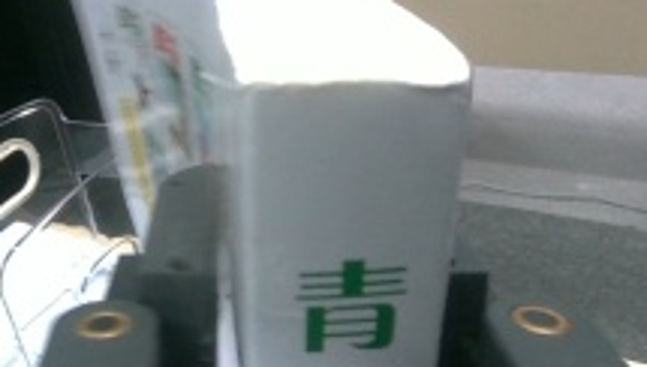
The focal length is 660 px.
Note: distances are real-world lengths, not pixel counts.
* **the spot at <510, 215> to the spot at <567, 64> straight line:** 0.4 m
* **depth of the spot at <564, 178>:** 1.7 m
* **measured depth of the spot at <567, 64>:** 1.5 m
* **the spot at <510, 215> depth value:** 1.6 m
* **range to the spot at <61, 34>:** 1.4 m
